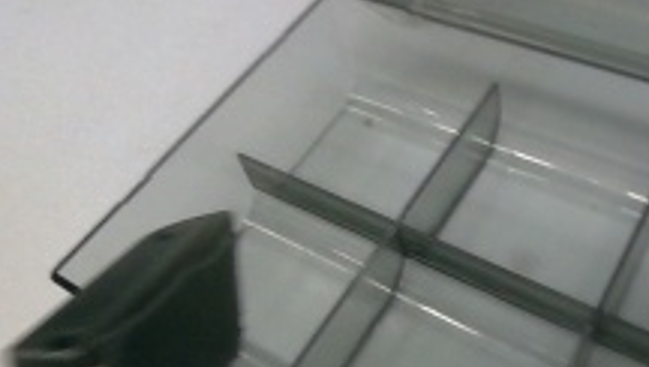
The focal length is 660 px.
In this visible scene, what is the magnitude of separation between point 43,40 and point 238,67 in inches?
4.06

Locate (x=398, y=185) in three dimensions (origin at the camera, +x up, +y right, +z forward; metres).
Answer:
(-0.001, 0.025, 0.219)

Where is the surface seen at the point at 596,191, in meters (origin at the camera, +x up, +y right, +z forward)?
(-0.002, 0.084, 0.192)

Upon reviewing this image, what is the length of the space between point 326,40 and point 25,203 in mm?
128

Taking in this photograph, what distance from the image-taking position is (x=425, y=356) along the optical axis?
0.588ft

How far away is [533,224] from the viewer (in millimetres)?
193

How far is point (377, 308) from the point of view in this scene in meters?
0.186

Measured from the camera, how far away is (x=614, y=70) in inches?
6.82

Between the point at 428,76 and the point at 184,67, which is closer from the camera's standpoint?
the point at 428,76

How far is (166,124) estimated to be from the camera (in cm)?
26.8

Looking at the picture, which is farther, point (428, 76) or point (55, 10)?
point (55, 10)

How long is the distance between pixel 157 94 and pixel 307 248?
0.108 m

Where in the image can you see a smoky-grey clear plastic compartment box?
(527, 245)

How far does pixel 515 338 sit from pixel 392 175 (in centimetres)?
7.3

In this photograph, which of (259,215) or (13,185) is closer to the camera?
(259,215)

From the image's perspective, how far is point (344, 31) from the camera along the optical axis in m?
0.230

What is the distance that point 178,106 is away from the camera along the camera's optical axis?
0.273 m

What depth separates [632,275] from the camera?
0.171 metres
